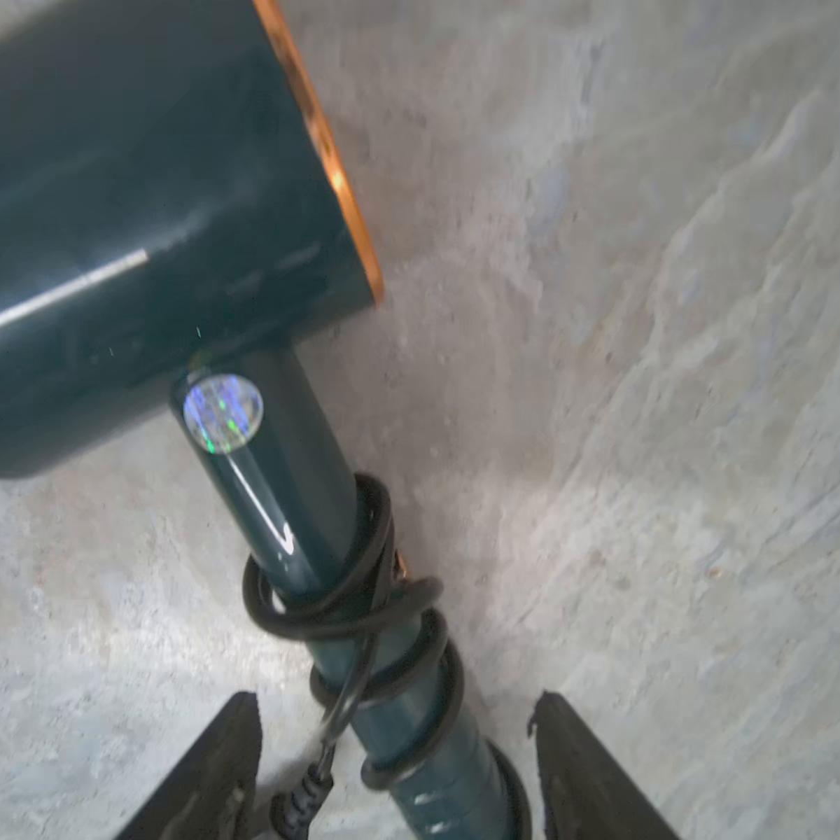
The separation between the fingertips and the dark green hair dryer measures 0.105m.
